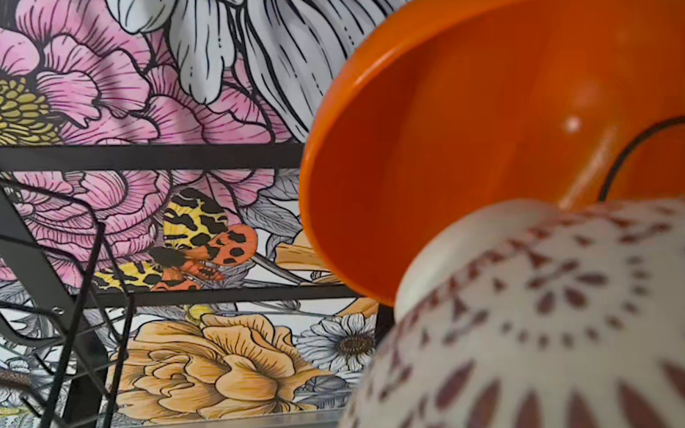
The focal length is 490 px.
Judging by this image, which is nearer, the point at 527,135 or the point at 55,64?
the point at 527,135

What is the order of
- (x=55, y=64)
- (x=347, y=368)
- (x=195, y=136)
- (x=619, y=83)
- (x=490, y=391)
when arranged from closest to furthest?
1. (x=490, y=391)
2. (x=619, y=83)
3. (x=55, y=64)
4. (x=195, y=136)
5. (x=347, y=368)

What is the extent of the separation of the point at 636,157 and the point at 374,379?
10.2 cm

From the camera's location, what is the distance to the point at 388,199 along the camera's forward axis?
0.152 meters

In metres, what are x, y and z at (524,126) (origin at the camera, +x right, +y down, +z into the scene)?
(0.054, -0.024, 0.146)

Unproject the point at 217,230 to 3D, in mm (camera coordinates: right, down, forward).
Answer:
(-95, 11, 371)

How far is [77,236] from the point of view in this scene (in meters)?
0.360

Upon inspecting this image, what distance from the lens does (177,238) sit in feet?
1.222

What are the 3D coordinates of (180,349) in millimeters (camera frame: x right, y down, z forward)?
(-165, 129, 509)

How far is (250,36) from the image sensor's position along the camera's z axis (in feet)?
0.828

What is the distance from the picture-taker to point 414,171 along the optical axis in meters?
0.152

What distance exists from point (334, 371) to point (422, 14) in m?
0.532

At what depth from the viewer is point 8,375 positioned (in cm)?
51.2

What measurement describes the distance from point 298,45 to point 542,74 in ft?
0.509

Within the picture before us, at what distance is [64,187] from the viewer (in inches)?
12.64

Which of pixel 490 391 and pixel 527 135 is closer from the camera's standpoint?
pixel 490 391

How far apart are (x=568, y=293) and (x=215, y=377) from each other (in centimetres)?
55.2

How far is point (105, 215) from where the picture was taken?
1.136 feet

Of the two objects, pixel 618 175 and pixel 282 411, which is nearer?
pixel 618 175

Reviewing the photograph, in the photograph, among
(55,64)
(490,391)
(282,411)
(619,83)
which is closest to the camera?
(490,391)

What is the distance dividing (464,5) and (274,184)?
0.256m

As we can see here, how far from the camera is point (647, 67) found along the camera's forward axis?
0.117 metres

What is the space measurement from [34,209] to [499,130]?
319mm
